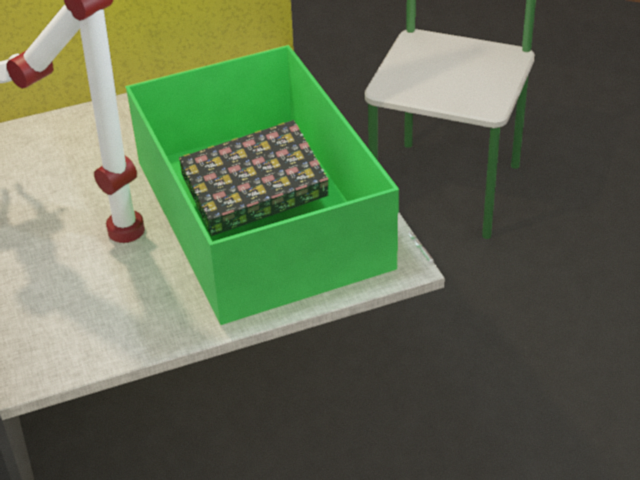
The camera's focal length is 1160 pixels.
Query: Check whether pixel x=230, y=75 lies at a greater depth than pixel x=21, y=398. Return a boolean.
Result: True
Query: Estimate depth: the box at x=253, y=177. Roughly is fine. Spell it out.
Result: Two hundred fifty-three centimetres
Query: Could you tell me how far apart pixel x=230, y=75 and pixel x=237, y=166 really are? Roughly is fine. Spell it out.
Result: Twenty-nine centimetres
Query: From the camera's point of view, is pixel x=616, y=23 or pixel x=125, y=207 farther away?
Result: Pixel x=616, y=23
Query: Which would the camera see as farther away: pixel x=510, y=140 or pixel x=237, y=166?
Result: Pixel x=510, y=140
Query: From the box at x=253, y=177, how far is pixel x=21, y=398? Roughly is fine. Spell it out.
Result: Sixty-eight centimetres
